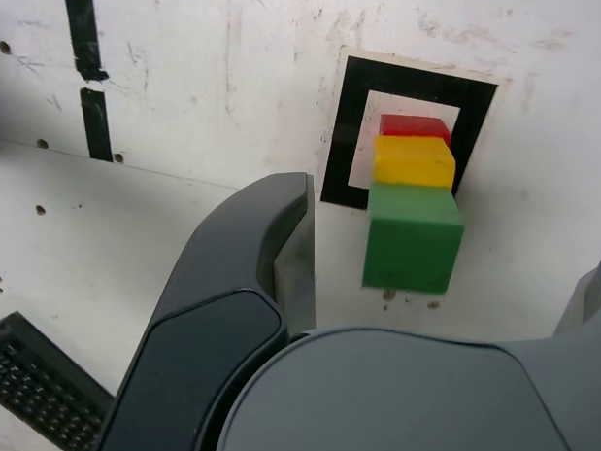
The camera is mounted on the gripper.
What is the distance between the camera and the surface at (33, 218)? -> ~34.8 cm
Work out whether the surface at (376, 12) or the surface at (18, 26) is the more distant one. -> the surface at (18, 26)
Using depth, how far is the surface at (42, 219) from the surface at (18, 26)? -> ~16.3 cm
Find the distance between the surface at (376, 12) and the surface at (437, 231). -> ~15.0 cm
